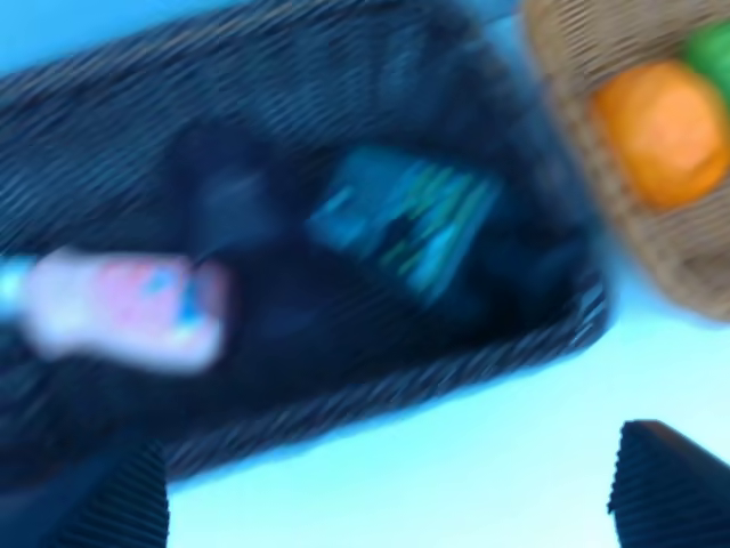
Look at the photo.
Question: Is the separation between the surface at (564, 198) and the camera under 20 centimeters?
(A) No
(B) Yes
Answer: A

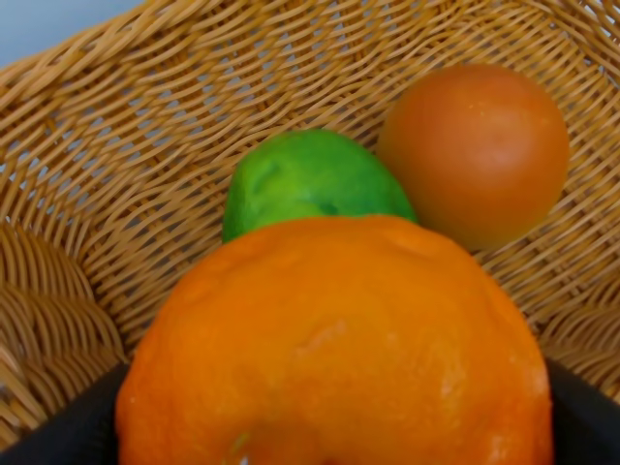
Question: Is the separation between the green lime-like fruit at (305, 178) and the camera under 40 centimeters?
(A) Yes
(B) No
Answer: A

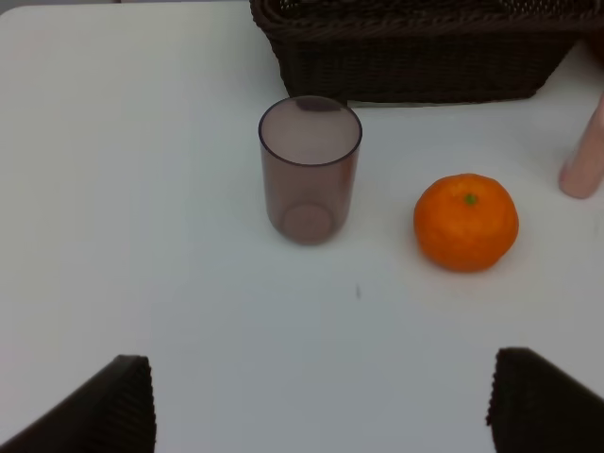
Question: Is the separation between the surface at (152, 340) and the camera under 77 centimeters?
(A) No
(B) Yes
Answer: B

